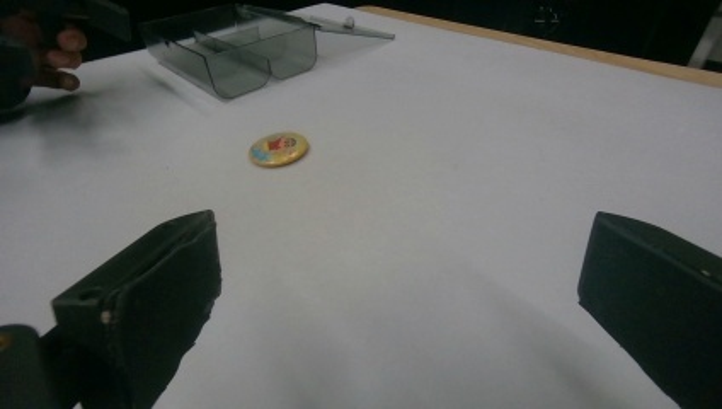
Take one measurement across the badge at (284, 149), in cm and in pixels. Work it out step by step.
Physical span ≈ 4.5 cm
Endpoints: (249, 155), (309, 145)
Span in the image = √((309 − 249)² + (155 − 145)²) = 61 px
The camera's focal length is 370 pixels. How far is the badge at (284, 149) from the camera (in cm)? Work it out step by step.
Depth = focal length × physical span / span in the image = 370 × 4.5 / 61 = 27.3 cm
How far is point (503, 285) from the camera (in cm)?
17.7
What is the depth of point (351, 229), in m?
0.212
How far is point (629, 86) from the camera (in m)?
0.329
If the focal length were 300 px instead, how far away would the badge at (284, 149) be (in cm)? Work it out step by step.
Depth = focal length × physical span / span in the image = 300 × 4.5 / 61 = 22.1 cm
